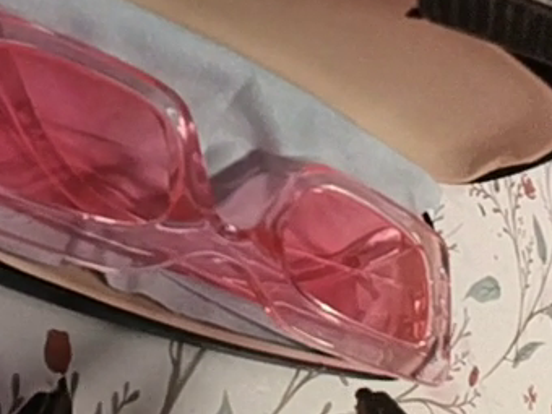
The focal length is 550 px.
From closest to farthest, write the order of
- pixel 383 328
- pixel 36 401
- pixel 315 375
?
pixel 36 401 < pixel 383 328 < pixel 315 375

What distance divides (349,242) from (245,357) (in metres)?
0.040

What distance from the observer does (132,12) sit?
107mm

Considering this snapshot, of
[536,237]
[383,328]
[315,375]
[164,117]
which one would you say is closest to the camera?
[164,117]

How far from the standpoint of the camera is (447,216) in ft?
0.678

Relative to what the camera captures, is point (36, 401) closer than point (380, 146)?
Yes

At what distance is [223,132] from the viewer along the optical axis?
0.125 m

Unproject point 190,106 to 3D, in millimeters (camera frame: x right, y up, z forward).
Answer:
(-19, 22, 119)

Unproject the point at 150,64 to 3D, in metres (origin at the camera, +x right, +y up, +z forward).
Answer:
(-0.026, 0.030, 0.111)

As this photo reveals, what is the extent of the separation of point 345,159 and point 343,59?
27mm

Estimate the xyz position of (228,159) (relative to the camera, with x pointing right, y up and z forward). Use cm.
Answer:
(-1.1, 1.1, 12.3)

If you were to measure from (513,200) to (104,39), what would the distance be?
20.2 centimetres

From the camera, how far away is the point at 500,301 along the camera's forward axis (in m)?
0.215

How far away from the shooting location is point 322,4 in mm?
112

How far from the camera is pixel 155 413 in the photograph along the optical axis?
0.121m

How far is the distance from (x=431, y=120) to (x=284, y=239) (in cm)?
5.4

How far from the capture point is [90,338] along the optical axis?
117mm

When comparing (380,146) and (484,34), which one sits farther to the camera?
(380,146)

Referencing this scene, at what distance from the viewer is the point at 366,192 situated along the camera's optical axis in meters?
0.139

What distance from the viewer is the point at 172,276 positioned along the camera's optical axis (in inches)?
3.91

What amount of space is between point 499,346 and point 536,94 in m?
0.121

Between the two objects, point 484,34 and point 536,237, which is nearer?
point 484,34

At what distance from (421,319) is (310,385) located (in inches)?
1.40
